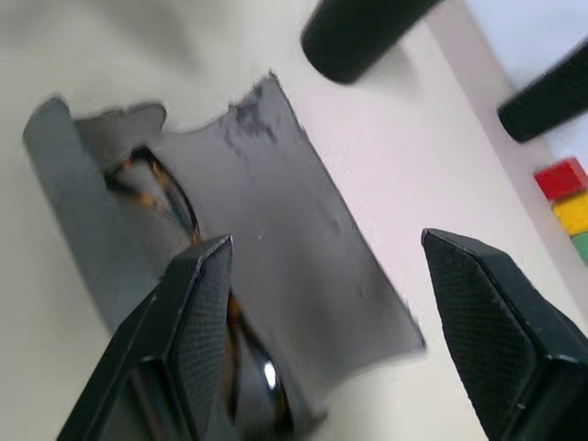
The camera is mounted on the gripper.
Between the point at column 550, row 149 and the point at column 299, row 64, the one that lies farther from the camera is the point at column 550, row 149.
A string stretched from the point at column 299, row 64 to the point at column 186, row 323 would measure 0.248 m.
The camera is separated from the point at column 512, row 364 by 0.062 m.
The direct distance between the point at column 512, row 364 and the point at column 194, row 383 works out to 0.056 m.
